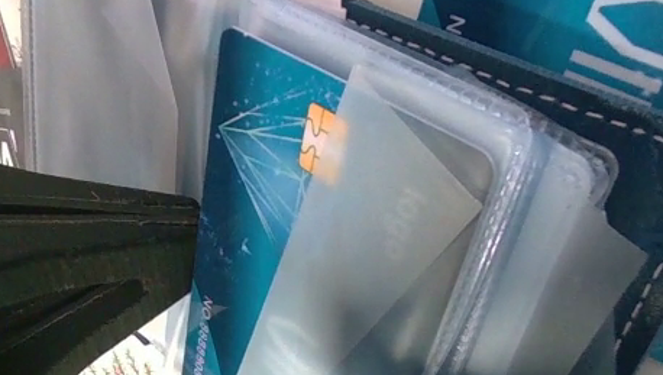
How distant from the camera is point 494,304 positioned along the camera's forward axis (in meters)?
0.082

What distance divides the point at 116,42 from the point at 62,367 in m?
0.070

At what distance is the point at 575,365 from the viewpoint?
0.082 meters

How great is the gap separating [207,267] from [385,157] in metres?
0.053

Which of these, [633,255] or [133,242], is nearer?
[633,255]

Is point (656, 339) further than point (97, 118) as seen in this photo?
No

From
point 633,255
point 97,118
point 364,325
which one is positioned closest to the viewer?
point 633,255

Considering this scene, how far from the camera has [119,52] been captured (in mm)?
137

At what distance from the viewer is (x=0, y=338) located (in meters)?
0.124

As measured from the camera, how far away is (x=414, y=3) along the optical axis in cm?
9.5

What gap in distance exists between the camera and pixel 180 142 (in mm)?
128

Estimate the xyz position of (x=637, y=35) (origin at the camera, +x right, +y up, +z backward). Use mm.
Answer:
(36, 18, -75)

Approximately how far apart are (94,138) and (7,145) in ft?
0.253

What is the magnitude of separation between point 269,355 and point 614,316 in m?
0.061

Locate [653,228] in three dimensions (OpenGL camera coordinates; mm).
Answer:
(39, -5, -75)

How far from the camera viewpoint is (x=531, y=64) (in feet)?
0.275

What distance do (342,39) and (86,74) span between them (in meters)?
0.082

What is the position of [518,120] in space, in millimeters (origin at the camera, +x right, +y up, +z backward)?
(22, 8, -75)

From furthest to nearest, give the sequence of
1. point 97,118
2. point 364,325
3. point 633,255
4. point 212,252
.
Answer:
1. point 97,118
2. point 212,252
3. point 364,325
4. point 633,255

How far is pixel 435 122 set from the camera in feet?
0.266

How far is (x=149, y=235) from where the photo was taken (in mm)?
119

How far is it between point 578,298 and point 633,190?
0.015 meters

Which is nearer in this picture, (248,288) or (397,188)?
(397,188)
